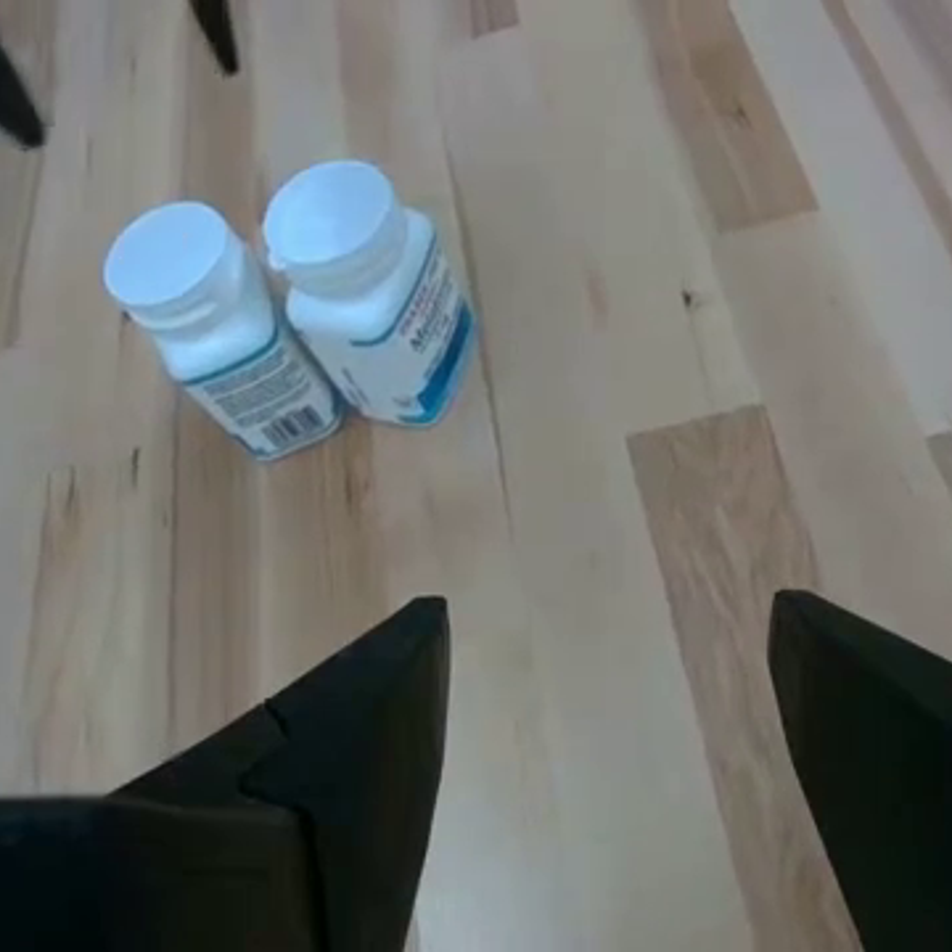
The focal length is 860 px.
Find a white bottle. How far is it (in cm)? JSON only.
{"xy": [183, 276], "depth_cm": 24.3}
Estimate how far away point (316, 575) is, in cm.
28.6
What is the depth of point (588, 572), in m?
0.27
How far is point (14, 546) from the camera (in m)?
0.32
